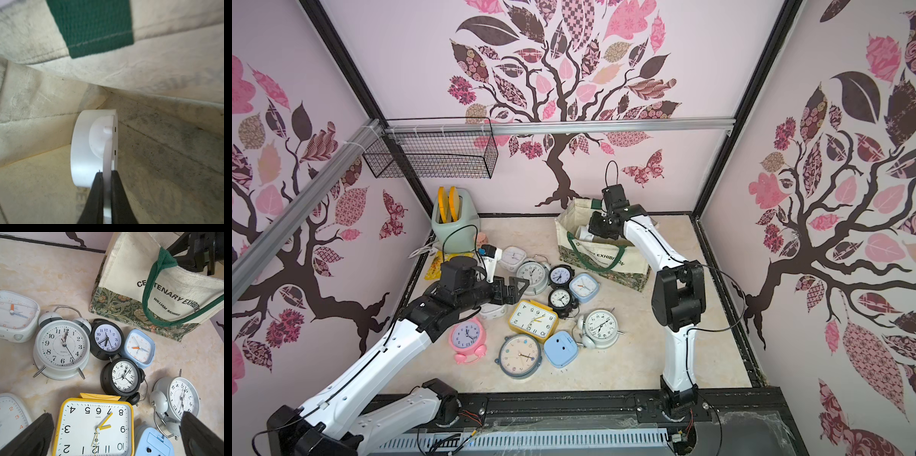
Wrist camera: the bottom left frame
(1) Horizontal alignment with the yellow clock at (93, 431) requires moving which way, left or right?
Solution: left
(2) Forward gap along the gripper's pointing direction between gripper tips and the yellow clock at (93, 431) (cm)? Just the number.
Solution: 9.2
